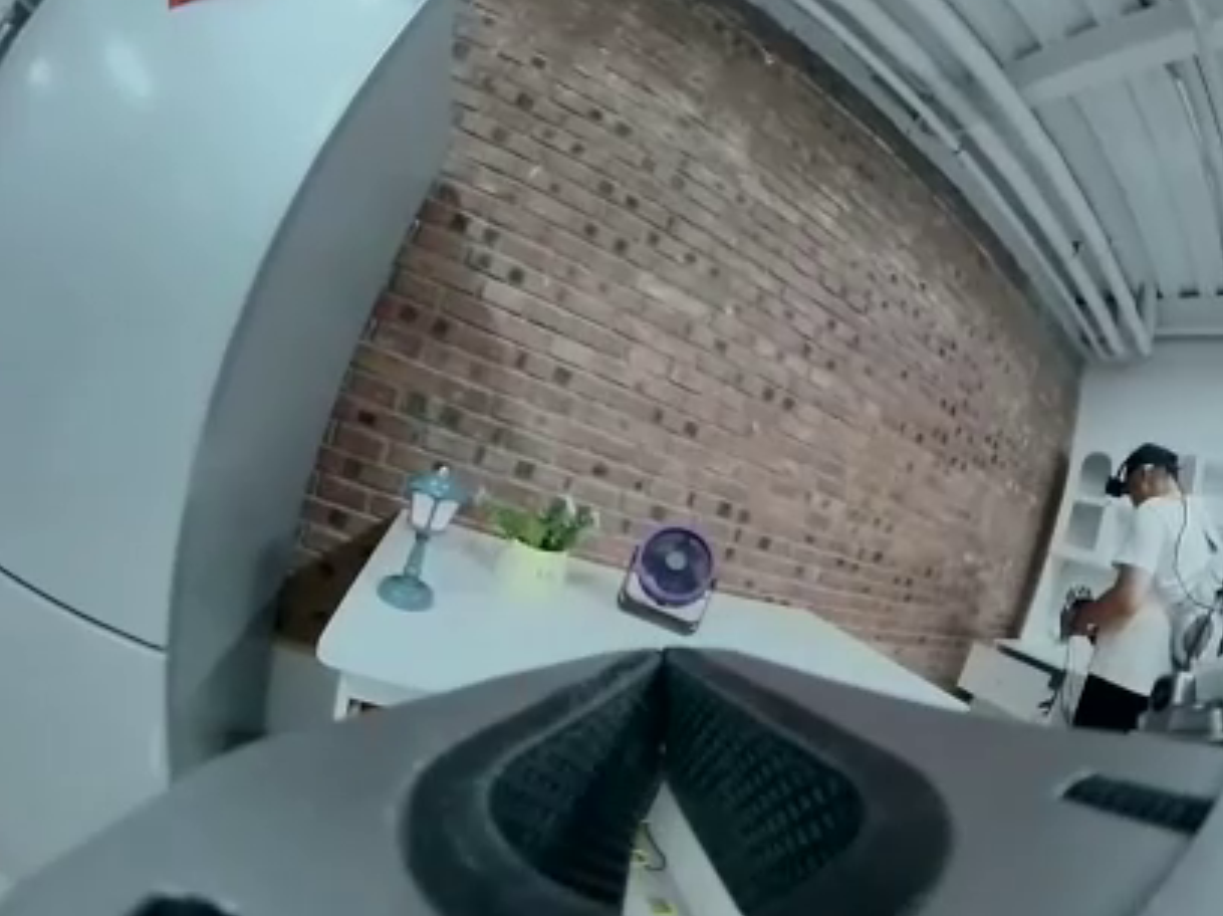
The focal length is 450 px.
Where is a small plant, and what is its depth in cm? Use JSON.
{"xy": [564, 522], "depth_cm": 79.4}
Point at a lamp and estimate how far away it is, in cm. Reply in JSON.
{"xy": [435, 495], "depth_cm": 51.8}
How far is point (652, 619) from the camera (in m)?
0.822
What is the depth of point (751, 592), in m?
1.273
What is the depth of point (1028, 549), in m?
2.013
